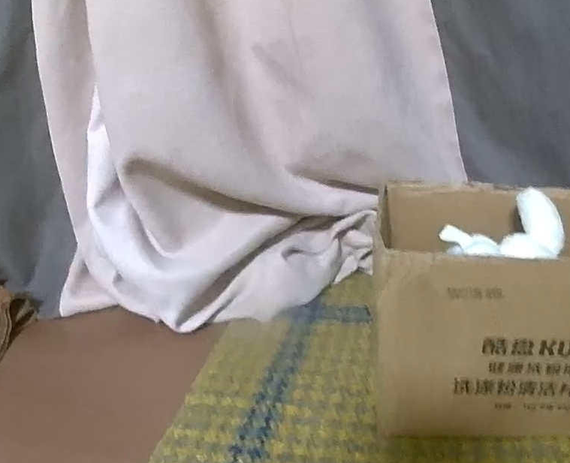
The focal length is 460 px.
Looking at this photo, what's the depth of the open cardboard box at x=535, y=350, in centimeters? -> 25.4
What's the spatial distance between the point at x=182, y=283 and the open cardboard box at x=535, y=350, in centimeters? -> 34.2
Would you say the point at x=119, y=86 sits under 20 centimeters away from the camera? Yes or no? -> No
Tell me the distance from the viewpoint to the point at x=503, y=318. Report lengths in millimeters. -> 252
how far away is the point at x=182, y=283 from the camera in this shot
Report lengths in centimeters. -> 47.1
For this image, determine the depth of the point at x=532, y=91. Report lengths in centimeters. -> 42.1
